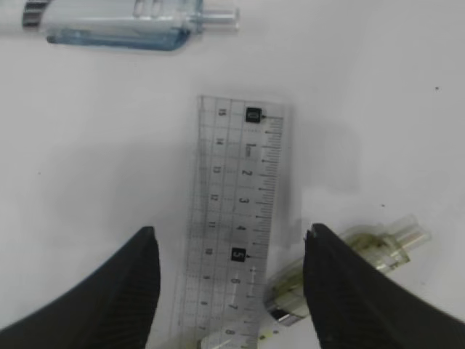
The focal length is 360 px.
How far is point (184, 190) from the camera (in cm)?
13.0
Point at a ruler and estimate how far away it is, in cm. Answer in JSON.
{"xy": [220, 289], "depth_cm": 13.3}
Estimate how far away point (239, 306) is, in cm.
13.3
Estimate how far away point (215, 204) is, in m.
0.130
